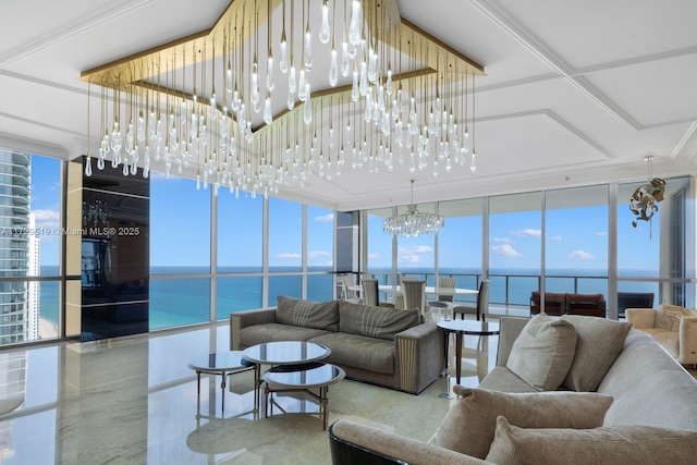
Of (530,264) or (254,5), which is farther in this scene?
(530,264)

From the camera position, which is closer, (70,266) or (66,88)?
(66,88)

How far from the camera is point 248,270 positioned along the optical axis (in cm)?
803

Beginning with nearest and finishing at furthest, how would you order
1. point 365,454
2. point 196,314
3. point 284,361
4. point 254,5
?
point 365,454, point 254,5, point 284,361, point 196,314

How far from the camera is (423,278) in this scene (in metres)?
9.48

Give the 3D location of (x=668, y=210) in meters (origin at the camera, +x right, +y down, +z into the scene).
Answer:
(5.52, -0.38, 6.53)

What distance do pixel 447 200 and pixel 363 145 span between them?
409 centimetres

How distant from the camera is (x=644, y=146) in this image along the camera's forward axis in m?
5.29

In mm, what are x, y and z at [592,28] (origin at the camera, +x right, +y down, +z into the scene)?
(1663, -1385, 2572)

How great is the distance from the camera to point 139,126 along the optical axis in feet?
12.5

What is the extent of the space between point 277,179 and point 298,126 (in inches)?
48.9

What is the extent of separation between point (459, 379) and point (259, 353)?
1.97 m

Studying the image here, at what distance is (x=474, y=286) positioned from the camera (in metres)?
8.63

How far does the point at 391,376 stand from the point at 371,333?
0.56 m

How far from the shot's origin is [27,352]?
4.98m

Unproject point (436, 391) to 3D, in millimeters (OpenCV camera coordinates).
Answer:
(811, 1471, 3498)

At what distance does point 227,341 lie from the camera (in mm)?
5723

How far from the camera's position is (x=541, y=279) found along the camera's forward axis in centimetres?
761

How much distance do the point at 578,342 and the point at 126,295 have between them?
5908 millimetres

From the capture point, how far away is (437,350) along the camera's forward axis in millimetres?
3750

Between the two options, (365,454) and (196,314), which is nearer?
(365,454)

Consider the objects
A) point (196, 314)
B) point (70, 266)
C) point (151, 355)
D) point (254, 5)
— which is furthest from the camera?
point (196, 314)

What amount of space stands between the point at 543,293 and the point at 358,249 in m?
4.71
